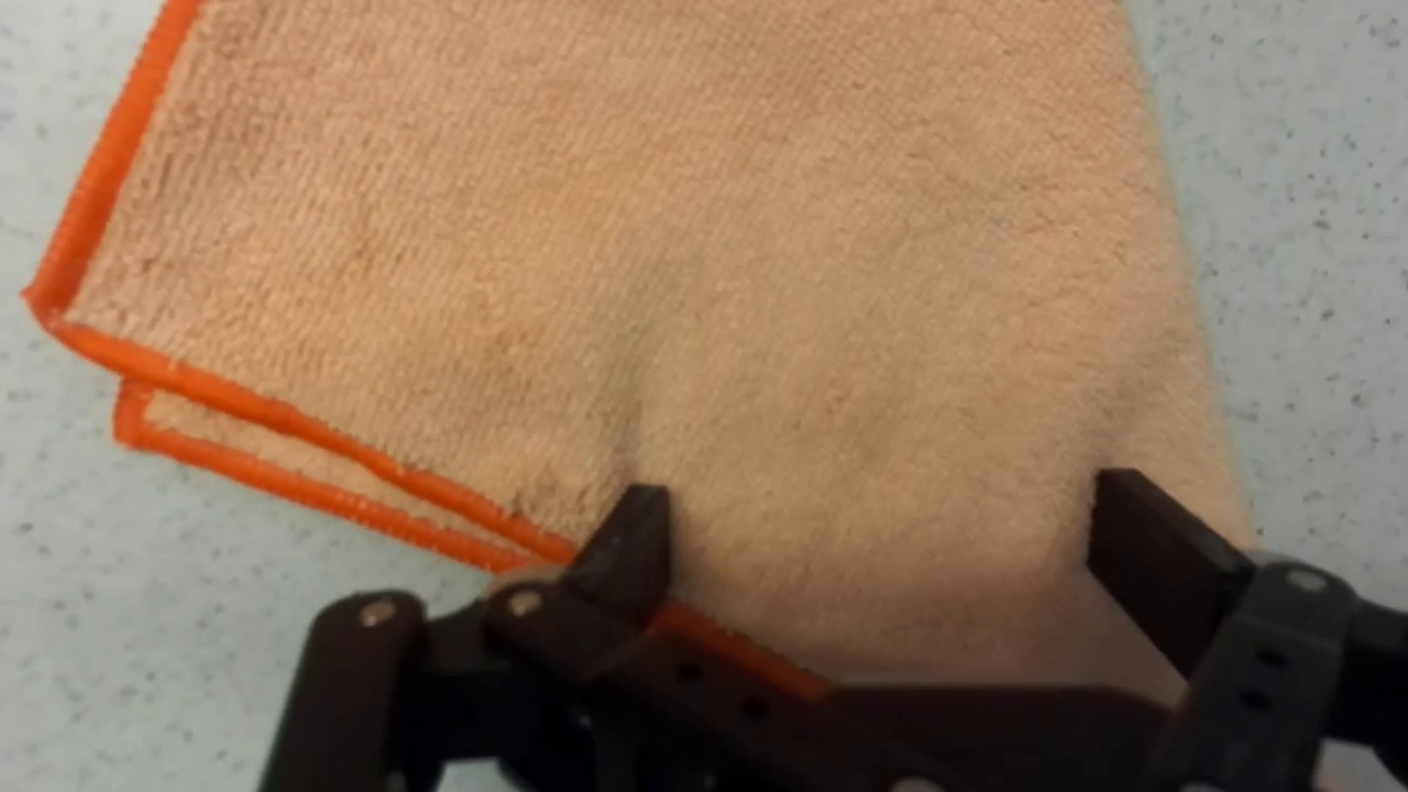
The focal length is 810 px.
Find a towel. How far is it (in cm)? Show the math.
Position in the image: (501, 256)
Edge pixels: (73, 348), (1205, 348)
Apparent size = 1205 - 73 = 1132 px
Real size ≈ 20.3 cm
Distance from the camera = focal length · real size / apparent size = 810 · 20.3 / 1132 = 14.5 cm
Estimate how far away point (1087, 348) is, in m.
0.15
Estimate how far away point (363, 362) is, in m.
0.14
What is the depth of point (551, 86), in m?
0.14
